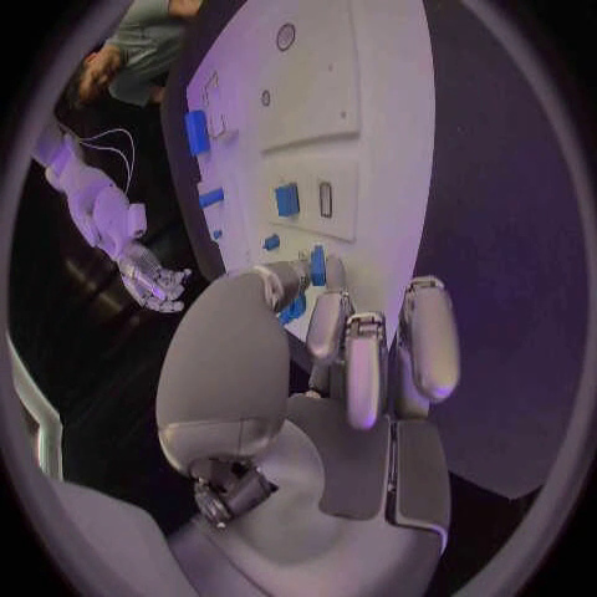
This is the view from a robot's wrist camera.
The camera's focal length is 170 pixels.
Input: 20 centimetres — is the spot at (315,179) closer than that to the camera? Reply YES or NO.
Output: YES
